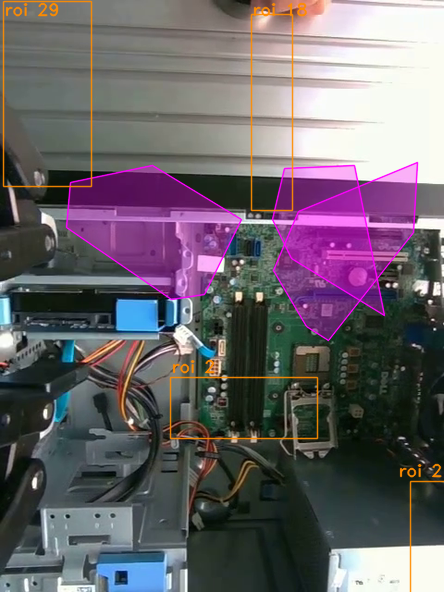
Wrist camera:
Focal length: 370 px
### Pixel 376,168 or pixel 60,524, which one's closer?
Pixel 60,524

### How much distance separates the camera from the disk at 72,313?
23.5 centimeters

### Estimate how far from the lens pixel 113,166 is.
36.9 centimeters

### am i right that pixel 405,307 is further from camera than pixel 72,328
Yep

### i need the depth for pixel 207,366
38.6 centimeters

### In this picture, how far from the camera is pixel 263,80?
36.5 centimeters

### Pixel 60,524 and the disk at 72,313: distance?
14.4 centimeters

